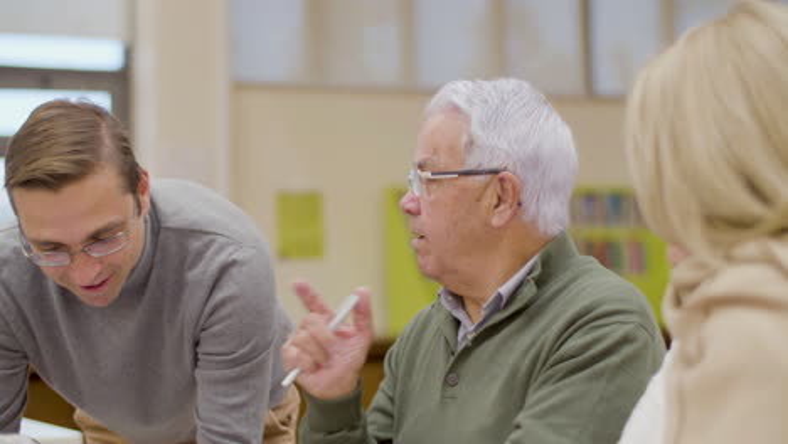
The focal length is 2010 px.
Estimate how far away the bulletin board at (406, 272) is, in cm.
522.1
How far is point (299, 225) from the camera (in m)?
5.153
